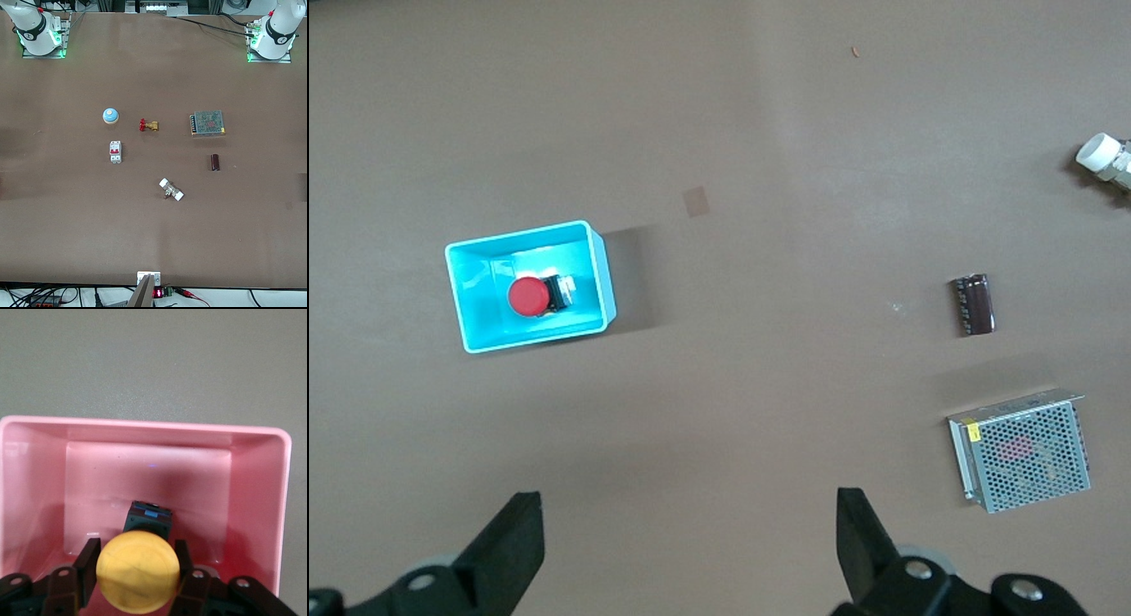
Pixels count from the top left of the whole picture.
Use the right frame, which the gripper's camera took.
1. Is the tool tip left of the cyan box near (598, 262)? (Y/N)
N
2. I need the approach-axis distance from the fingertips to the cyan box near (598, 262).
Approx. 34.1 cm.
